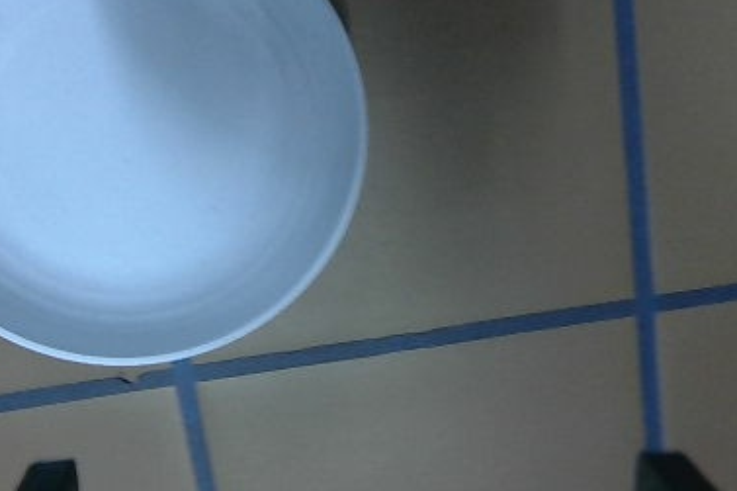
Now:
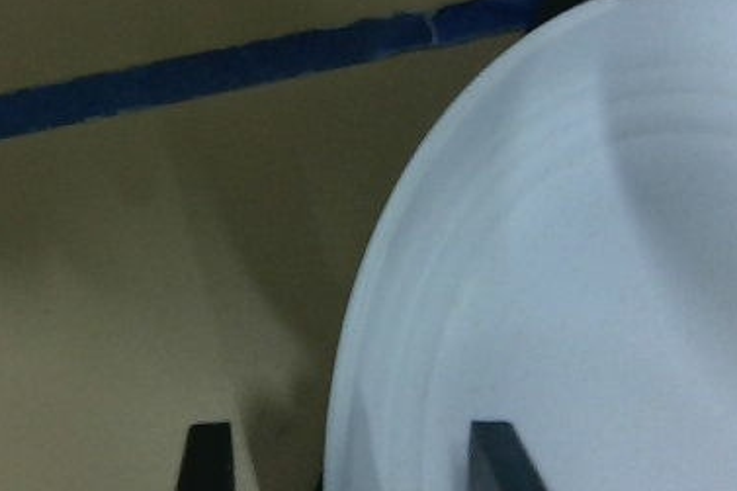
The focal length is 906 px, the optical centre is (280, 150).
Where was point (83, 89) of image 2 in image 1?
out of view
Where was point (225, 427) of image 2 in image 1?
on the gripper
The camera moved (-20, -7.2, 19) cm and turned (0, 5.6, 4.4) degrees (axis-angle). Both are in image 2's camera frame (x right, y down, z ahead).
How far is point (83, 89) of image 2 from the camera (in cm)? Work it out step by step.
In image 1: out of view, so can't triangulate
Depth by eye ≈ 19.6 cm
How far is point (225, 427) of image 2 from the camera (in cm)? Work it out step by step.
In image 1: it moves with the camera, so can't triangulate
Depth by eye ≈ 15.5 cm
